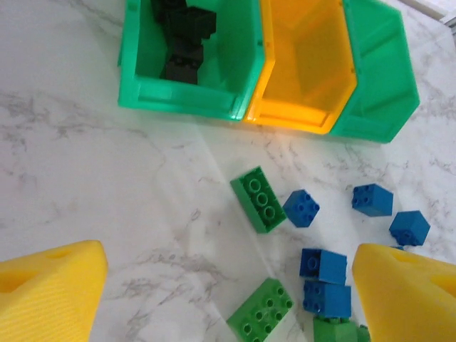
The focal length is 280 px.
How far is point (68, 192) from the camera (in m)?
0.231
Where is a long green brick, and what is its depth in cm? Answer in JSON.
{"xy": [328, 329], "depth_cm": 29.0}
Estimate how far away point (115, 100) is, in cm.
26.4
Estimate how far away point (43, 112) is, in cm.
23.5
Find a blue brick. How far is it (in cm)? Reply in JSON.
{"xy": [322, 265], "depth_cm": 29.4}
